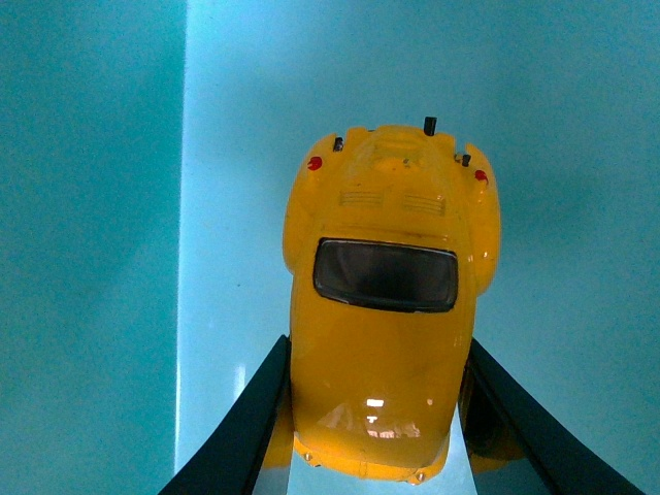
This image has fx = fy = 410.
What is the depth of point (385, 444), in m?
0.079
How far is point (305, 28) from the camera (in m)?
0.164
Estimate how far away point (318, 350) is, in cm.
7.7
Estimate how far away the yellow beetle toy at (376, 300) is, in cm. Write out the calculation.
Physical size ≈ 3.5 cm
Edges: (291, 300), (475, 300)
Size in pixels = 475 - 291 = 184 px
Distance = focal length × physical size / size in pixels = 410 × 3.5 / 184 = 7.8 cm
